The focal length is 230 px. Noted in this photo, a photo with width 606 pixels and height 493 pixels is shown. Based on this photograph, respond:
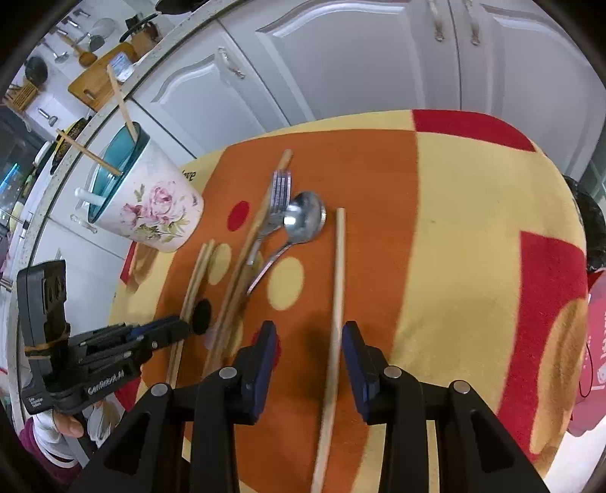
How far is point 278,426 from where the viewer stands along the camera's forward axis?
138 mm

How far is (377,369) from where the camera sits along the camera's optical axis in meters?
0.080

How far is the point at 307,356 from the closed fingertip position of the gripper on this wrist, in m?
0.031

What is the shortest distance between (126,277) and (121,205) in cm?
20.6

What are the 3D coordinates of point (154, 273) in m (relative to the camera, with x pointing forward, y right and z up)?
(0.266, -0.201, -0.006)

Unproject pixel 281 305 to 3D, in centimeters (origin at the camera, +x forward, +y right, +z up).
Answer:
(17.3, -1.7, -2.7)

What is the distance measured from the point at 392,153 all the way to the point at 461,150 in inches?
2.59

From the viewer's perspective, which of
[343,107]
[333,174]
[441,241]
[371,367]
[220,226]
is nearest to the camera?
[371,367]

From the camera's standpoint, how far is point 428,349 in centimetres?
12.1

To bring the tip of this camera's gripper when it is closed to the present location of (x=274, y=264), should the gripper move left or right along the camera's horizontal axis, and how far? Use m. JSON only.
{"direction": "left", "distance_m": 0.027}

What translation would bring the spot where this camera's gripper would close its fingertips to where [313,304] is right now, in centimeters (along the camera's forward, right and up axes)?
(3.4, 0.5, 1.2)

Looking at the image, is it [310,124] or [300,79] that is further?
[300,79]

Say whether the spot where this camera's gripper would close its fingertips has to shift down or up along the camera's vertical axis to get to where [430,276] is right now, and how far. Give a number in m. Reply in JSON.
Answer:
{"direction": "up", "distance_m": 0.032}

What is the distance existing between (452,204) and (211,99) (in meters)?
0.667

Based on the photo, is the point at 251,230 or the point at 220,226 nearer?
the point at 251,230

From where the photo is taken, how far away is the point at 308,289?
16.8 centimetres

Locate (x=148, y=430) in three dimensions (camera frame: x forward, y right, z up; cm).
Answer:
(4.4, -4.6, -4.7)

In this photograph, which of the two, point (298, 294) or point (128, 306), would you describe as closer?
point (298, 294)

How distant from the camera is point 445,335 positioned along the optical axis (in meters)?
0.120

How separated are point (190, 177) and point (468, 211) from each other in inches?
14.53

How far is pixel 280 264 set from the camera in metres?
0.186

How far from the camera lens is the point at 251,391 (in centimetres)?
7.0

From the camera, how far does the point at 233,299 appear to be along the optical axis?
191 mm

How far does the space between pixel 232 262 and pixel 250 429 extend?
0.146 metres

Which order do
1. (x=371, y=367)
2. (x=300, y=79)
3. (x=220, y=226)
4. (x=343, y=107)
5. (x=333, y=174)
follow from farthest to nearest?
(x=343, y=107), (x=300, y=79), (x=220, y=226), (x=333, y=174), (x=371, y=367)

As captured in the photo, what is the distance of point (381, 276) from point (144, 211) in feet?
0.743

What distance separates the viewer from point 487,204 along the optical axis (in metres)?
0.131
